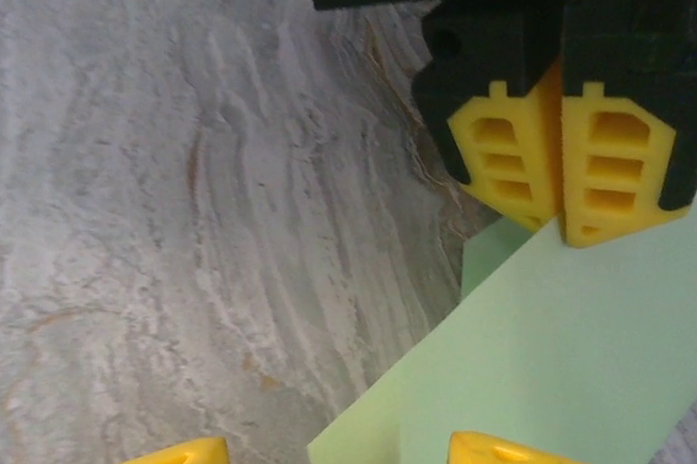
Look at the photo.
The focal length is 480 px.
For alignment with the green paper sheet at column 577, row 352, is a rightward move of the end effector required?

yes

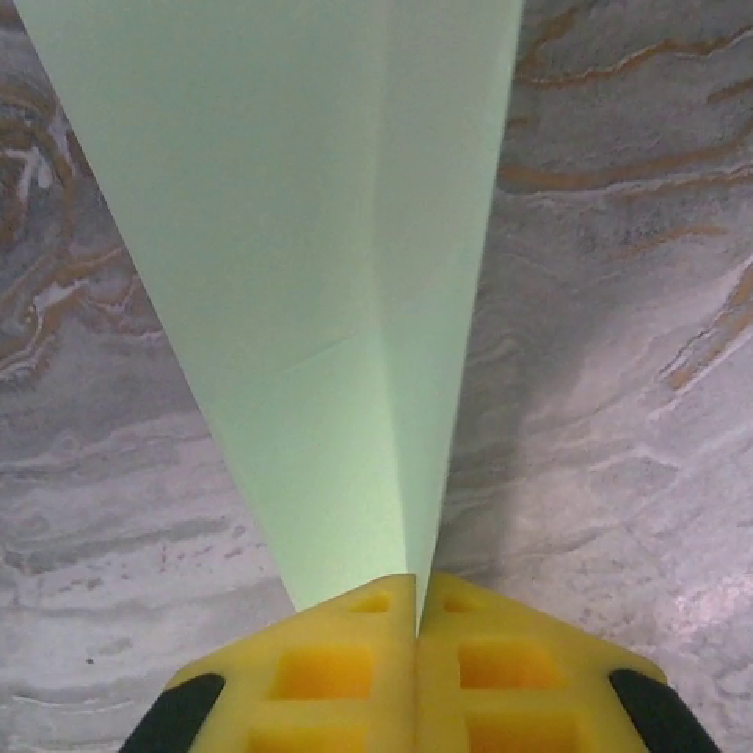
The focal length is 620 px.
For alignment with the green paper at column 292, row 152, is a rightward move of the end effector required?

no

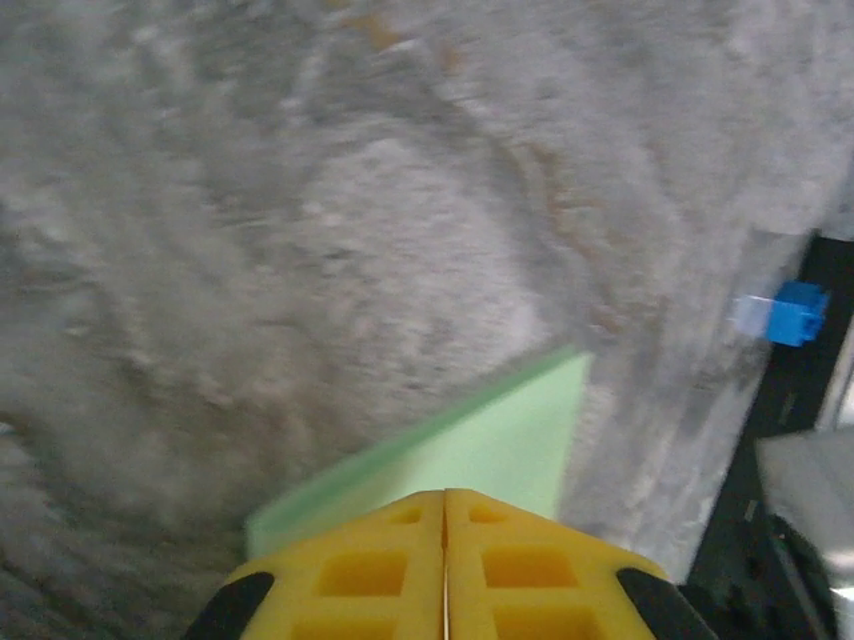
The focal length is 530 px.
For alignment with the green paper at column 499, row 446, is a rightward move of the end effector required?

yes

